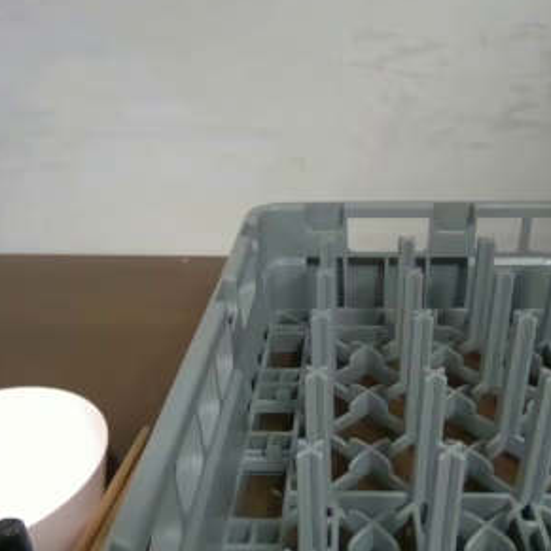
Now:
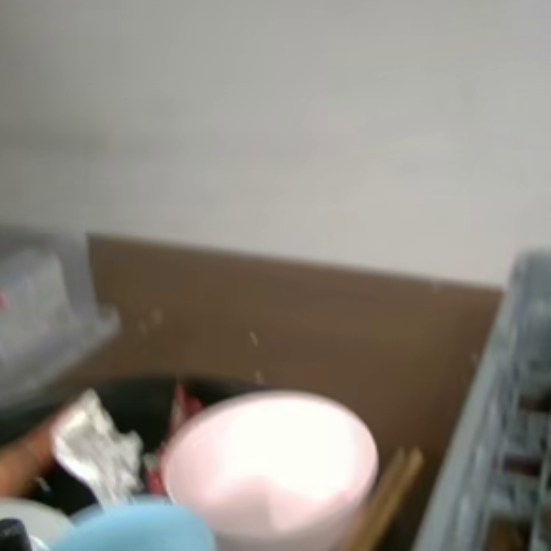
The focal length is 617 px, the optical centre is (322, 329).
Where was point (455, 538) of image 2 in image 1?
[180, 501]
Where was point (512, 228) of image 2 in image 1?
[252, 193]
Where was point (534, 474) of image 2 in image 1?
[290, 427]
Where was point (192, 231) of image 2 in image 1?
out of view
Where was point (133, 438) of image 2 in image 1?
out of view
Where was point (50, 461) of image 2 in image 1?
out of view
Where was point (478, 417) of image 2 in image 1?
[198, 367]
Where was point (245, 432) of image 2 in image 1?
out of view
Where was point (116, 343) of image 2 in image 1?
out of view
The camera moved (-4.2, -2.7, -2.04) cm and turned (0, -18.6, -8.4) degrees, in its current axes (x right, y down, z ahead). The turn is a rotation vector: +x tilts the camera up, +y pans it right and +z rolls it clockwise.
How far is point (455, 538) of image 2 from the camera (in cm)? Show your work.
Match in image 1: (180, 501)
Lens distortion: small
Without the rotation = (180, 501) rotated by (0, 18.6, 8.4) degrees = (359, 489)
Parallax in x = 359 - 455 = -96 px
Pixels from centre = 359 - 322 = 37 px
Depth = (focal length * move right - pixels from centre * move ahead) / parallax = (617 * (-4.2) - 37 * (-2.04)) / (-96) = (-2591.4 - (-75.48)) / (-96) = -2515.92 / (-96) = 26.2 cm
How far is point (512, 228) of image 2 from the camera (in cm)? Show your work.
Match in image 1: (252, 193)
Lens distortion: small
Without the rotation = (252, 193) rotated by (0, 18.6, 8.4) degrees = (475, 196)
Parallax in x = 475 - 512 = -37 px
Pixels from centre = 475 - 322 = 153 px
Depth = (focal length * move right - pixels from centre * move ahead) / parallax = (617 * (-4.2) - 153 * (-2.04)) / (-37) = (-2591.4 - (-312.12)) / (-37) = -2279.28 / (-37) = 61.6 cm
